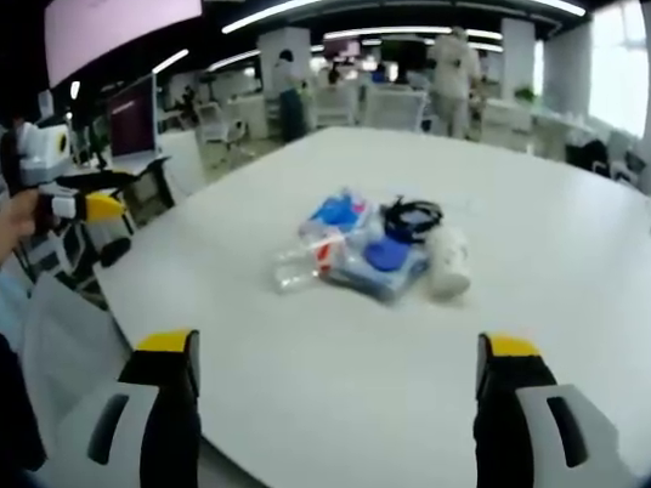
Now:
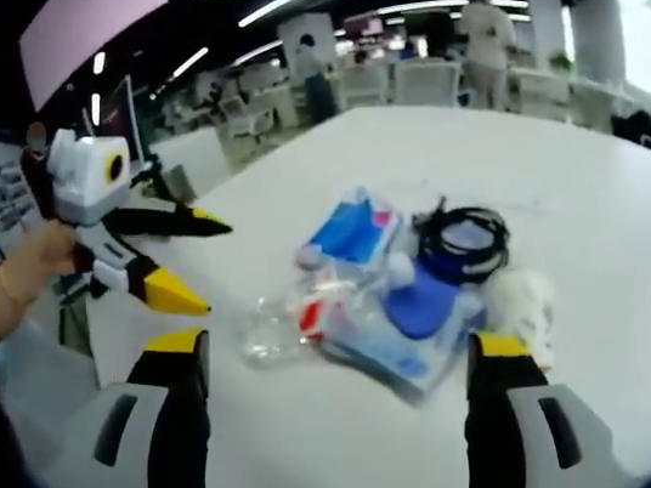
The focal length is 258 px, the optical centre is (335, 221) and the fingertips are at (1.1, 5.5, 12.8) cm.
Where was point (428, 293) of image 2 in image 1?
[392, 248]
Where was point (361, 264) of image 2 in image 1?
[346, 232]
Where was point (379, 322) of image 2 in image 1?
[362, 263]
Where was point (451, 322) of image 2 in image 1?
[406, 263]
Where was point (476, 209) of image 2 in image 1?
[422, 202]
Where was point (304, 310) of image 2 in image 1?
[321, 247]
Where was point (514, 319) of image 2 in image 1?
[441, 250]
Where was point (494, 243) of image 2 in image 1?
[433, 221]
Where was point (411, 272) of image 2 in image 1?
[382, 231]
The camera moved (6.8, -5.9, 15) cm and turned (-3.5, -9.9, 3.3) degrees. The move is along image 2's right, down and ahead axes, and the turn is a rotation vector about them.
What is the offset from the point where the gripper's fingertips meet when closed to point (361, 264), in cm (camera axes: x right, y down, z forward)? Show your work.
Same point in image 1: (346, 232)
Lens distortion: small
With the camera's turn undone = (346, 232) rotated by (3.5, 9.9, -3.3) degrees = (392, 214)
Parallax in y = 214 - 264 = -50 px
Pixels from centre = 214 - 221 = -7 px
Depth = (focal length * move down - pixels from centre * move ahead) / parallax = (258 * (-5.9) - (-7) * 15) / (-50) = (-1522.2 - (-105)) / (-50) = -1417.2 / (-50) = 28.3 cm
Right of the camera = (x - centre x) * depth / focal length = (361 - 335) * 28.3 / 258 = 2.9 cm
Down from the camera = (y - centre y) * depth / focal length = (264 - 221) * 28.3 / 258 = 4.7 cm
From the fingertips = (right, down, depth) - fingertips = (2.9, 4.7, 28.3) - (1.1, 5.5, 12.8) = (1.8, -0.8, 15.5) cm
Would the fingertips close on that exact spot? no
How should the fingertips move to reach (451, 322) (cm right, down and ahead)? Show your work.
Same point in image 1: (406, 263)
Lens distortion: too large to triangulate
Estimated depth ≈ 20.5 cm
Right of the camera ≈ 10.5 cm
Down from the camera ≈ 9.2 cm
From the fingertips = (right, down, depth) - fingertips = (10.5, 9.2, 20.5) - (1.1, 5.5, 12.8) = (9.4, 3.7, 7.7) cm
Would the fingertips close on that exact spot? no
